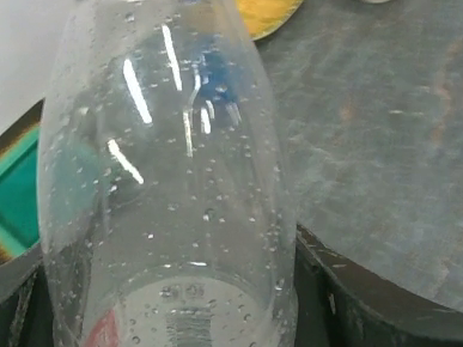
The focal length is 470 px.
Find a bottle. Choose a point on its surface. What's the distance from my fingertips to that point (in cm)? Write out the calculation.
Where the fingertips would meet: at (183, 226), depth ≈ 14.9 cm
Bottle: at (166, 217), depth ≈ 8.2 cm
Ahead = object depth - fingertip depth = 8.2 - 14.9 = -6.7 cm
Right of the fingertips ≈ -0.2 cm
Down from the fingertips ≈ -1.0 cm
Distance = sqrt(ahead^2 + right^2 + down^2) = sqrt((-6.7)^2 + (-0.2)^2 + (-1.0)^2) = 6.8 cm
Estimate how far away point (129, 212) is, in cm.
8.2
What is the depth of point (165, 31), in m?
0.081
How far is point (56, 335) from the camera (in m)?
0.101
